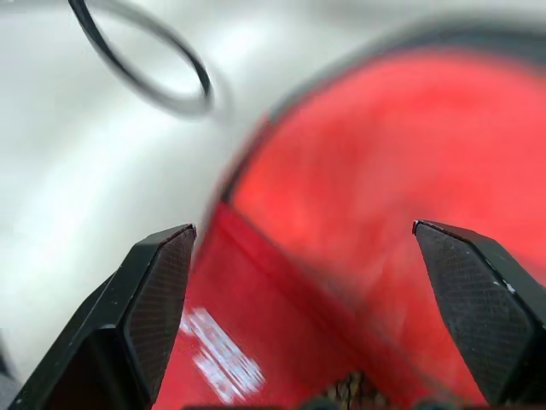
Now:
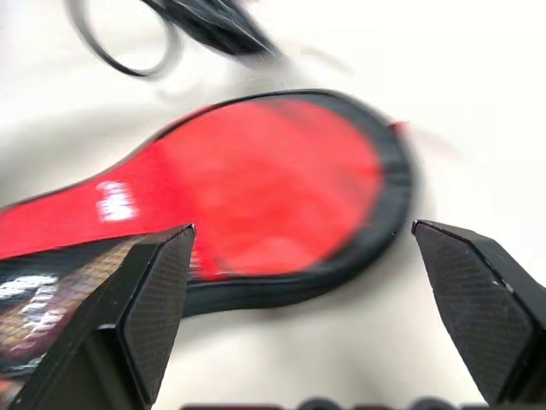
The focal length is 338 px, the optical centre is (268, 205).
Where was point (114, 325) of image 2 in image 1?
on the gripper
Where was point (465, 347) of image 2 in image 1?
on the gripper
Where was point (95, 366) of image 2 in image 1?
on the gripper
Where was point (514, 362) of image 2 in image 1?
on the gripper
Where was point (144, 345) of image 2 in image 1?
on the gripper
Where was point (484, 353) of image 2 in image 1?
on the gripper
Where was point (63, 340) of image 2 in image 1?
on the gripper
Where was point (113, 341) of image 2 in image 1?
on the gripper
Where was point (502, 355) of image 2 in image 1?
on the gripper
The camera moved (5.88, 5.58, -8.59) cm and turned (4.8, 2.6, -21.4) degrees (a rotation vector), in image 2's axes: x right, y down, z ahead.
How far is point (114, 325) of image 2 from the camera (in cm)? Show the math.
Same point in image 1: it moves with the camera, so can't triangulate
Estimated depth ≈ 5.8 cm
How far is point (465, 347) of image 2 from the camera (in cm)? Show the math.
Same point in image 1: it moves with the camera, so can't triangulate
Estimated depth ≈ 7.7 cm
